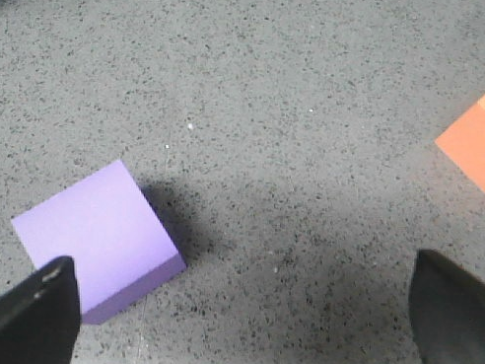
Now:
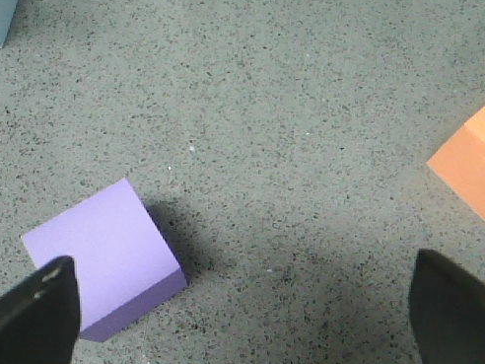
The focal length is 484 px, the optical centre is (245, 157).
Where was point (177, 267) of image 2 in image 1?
[176, 252]
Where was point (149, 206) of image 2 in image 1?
[146, 187]
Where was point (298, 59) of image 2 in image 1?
[302, 31]
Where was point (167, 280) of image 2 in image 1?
[165, 265]
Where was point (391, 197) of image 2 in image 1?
[397, 177]
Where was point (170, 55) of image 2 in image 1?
[166, 27]
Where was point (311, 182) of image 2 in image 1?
[314, 162]
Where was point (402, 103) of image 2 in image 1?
[411, 77]
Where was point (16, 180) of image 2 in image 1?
[7, 158]
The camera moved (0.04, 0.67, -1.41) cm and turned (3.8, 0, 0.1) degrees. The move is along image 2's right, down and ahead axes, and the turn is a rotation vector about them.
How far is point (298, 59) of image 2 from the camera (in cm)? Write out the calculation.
In image 1: (302, 31)
Lens distortion: small
Without the rotation = (302, 31) rotated by (-3.8, 0, -0.1) degrees = (301, 65)
Parallax in y = 65 - 59 = 6 px, too small to triangulate
Estimated depth ~ 37.6 cm
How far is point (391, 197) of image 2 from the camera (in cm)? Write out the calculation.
In image 1: (397, 177)
Lens distortion: small
Without the rotation = (397, 177) rotated by (-3.8, 0, -0.1) degrees = (398, 209)
Parallax in y = 209 - 197 = 12 px
Pixels from centre = 209 - 157 = 52 px
Depth = (focal length * move down - pixels from centre * move ahead) / parallax = (484 * 0.67 - 52 * (-1.41)) / 12 = (324.28 - (-73.32)) / 12 = 397.6 / 12 = 33.1 cm
